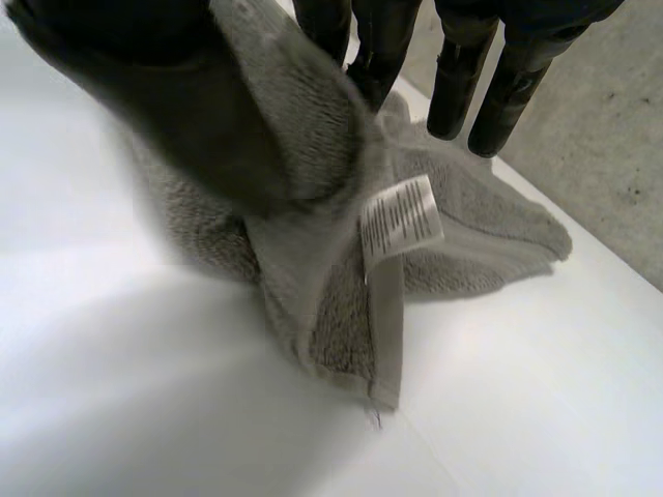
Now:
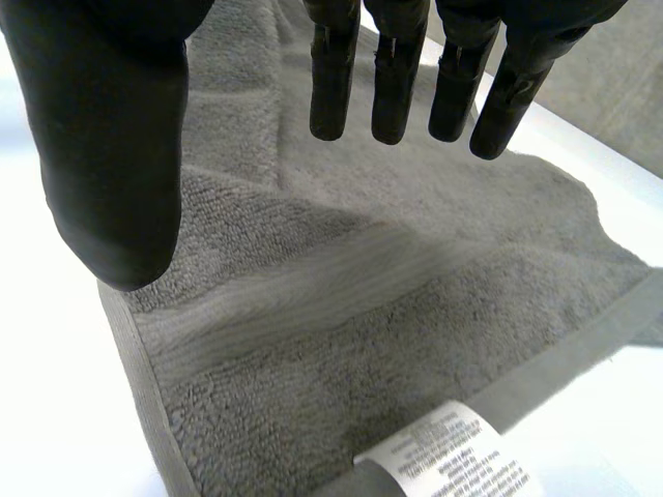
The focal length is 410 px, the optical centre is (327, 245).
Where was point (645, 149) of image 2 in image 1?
[525, 160]
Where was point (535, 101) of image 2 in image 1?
hidden
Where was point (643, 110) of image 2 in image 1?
[526, 124]
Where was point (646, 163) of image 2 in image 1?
[526, 173]
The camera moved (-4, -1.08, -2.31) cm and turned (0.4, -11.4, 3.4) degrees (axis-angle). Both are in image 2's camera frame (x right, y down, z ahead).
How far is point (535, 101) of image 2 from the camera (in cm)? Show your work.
Same point in image 1: hidden, so can't triangulate
Depth ≈ 69.2 cm
